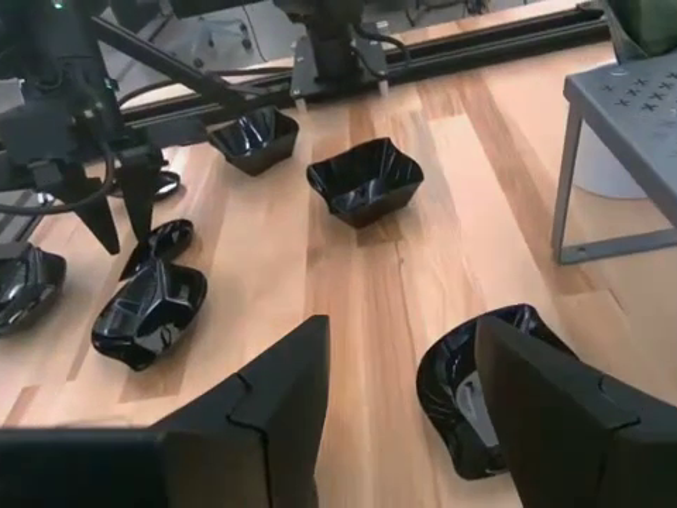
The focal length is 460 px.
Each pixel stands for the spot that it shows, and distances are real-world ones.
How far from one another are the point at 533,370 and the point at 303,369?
0.039 metres

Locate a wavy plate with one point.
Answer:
(473, 388)

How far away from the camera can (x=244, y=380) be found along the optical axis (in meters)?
0.073

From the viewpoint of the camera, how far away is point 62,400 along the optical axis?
0.339 metres

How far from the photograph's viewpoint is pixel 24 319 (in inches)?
15.44

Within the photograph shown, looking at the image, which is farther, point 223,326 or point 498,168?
point 498,168

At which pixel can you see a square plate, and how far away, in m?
(363,179), 0.434 m

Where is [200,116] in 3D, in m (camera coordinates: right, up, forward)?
(-0.179, 0.180, 0.611)

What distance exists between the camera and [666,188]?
17.0 centimetres

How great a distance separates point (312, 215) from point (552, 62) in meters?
0.363

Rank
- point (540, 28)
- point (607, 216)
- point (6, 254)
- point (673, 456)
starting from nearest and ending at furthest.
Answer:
point (673, 456) → point (607, 216) → point (6, 254) → point (540, 28)

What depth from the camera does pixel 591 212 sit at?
1.154 feet

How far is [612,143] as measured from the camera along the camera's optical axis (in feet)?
0.672

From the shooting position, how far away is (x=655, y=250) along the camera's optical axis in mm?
312

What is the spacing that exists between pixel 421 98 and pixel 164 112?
35.0 cm

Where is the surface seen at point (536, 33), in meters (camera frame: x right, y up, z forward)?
(0.258, 0.286, 0.582)

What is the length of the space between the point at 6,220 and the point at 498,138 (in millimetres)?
555

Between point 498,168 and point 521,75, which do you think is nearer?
point 498,168

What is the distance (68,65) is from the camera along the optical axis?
355mm
